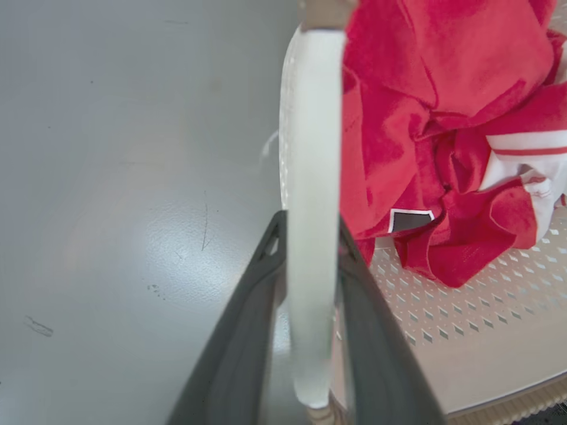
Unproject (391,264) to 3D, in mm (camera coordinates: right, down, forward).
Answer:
(83, 40, 218)

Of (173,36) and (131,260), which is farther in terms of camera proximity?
(131,260)

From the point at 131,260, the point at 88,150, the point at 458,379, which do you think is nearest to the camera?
the point at 458,379

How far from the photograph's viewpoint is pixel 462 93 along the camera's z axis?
12.2 centimetres

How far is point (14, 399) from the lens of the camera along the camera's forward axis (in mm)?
257

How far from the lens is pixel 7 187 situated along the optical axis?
187 mm

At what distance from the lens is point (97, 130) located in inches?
7.36

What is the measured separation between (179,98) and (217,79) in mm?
28

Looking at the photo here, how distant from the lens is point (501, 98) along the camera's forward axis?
0.415ft

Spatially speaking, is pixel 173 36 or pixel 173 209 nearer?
pixel 173 36

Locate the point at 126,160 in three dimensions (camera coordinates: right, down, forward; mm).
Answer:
(-107, -35, 199)

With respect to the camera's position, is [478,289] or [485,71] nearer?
[485,71]

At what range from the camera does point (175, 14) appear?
170 millimetres

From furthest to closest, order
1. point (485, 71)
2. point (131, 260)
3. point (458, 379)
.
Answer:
1. point (131, 260)
2. point (458, 379)
3. point (485, 71)

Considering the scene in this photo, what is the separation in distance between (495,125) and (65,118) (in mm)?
251

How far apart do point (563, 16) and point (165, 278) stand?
13.61 inches

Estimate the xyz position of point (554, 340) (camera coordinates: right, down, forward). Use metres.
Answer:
(0.171, 0.081, 0.169)

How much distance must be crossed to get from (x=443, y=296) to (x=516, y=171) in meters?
0.096

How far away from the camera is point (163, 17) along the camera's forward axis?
0.555 ft

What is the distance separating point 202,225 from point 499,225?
0.706 feet

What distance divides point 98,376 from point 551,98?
1.282ft

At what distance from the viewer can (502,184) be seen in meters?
0.174

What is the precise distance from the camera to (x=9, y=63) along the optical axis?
16.1 cm
